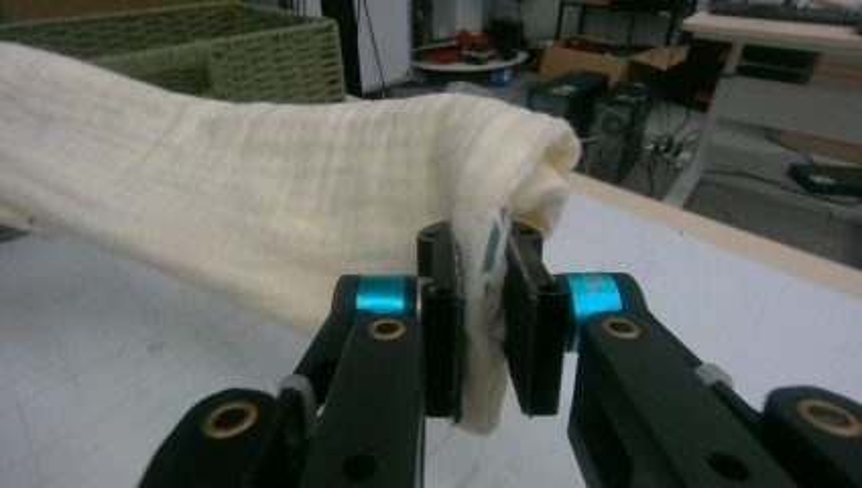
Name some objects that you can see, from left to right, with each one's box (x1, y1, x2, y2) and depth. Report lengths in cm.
1. green woven basket: [0, 4, 346, 104], 41.3 cm
2. white desk: [0, 179, 862, 488], 25.9 cm
3. white desk: [415, 51, 529, 85], 290.3 cm
4. black computer tower: [527, 71, 610, 138], 158.8 cm
5. cardboard box: [539, 37, 687, 85], 241.3 cm
6. black computer tower: [577, 83, 655, 183], 164.4 cm
7. white desk: [665, 12, 862, 207], 139.1 cm

